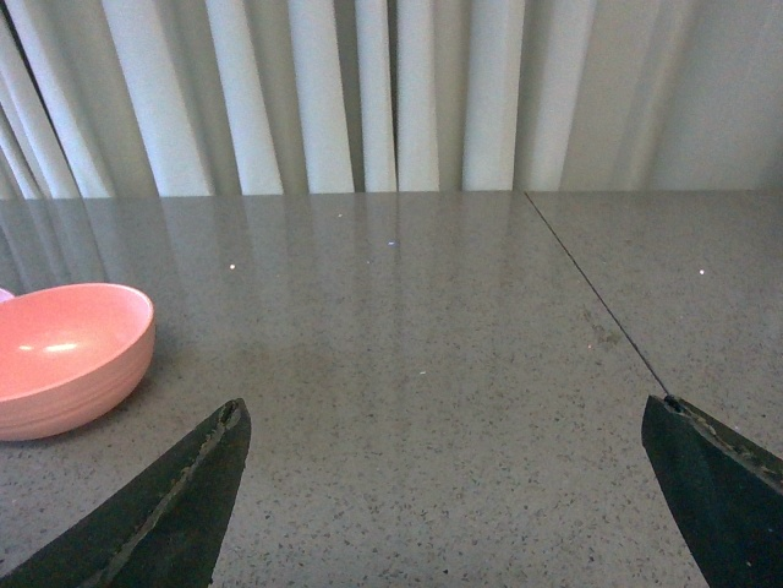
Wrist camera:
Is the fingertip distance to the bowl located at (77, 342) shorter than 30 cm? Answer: no
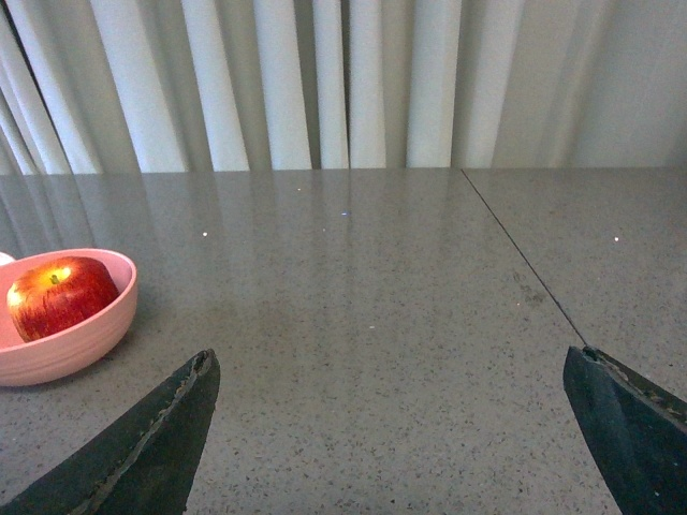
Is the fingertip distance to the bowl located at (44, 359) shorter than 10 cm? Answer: no
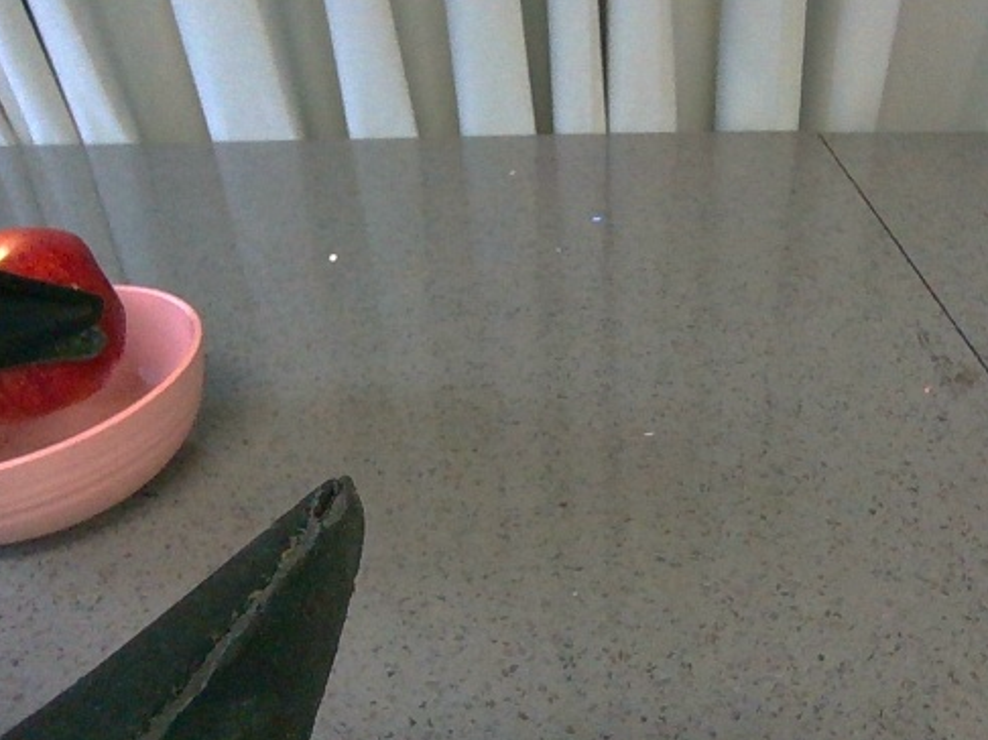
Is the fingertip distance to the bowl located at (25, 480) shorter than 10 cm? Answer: no
